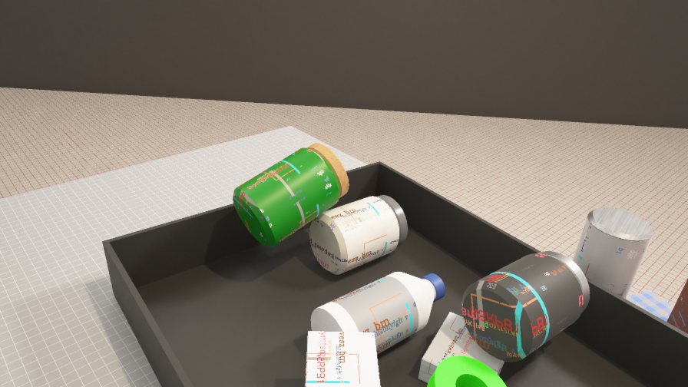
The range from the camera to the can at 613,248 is 52.6cm.
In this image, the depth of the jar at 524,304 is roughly 43.6cm.
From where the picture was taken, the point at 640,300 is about 61.5cm away.
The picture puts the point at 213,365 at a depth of 48.6cm.
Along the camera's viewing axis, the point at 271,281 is 60.4cm out.
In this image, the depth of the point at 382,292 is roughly 49.6cm.
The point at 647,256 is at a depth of 210.0cm.
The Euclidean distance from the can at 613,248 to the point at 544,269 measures 10.8cm.
